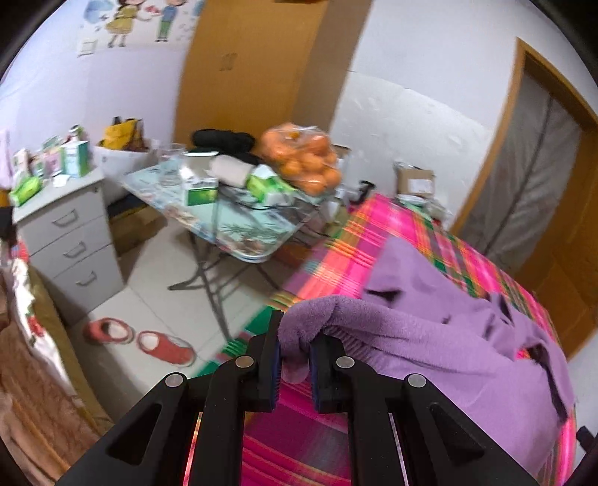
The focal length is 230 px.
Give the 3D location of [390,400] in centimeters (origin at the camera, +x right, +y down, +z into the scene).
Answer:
(3.0, 4.7, 6.0)

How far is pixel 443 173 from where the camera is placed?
110.5cm

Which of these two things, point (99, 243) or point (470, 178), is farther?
point (470, 178)

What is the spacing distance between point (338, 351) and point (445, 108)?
56.95 inches

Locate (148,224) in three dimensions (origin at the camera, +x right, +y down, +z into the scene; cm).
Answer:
(-87.8, -19.1, 114.8)

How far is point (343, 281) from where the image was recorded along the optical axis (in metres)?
0.23

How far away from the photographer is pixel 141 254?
104.8 cm

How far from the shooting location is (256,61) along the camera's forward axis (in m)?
0.71

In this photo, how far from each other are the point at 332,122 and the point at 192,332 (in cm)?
138.5

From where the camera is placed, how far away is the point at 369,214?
0.36 meters

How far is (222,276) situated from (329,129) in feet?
3.52

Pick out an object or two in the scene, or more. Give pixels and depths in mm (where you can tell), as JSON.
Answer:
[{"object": "folding table", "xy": [239, 224], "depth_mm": 472}, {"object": "purple fleece garment", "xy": [448, 336]}, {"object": "wooden wardrobe", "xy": [254, 67], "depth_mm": 728}, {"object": "door", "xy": [561, 224]}]

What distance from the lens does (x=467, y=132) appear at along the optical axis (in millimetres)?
902

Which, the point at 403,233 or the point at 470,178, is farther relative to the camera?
the point at 470,178

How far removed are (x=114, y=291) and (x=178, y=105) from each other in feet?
3.48

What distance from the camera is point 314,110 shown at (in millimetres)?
1002

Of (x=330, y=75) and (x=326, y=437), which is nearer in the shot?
(x=326, y=437)

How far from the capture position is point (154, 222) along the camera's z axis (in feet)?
3.91
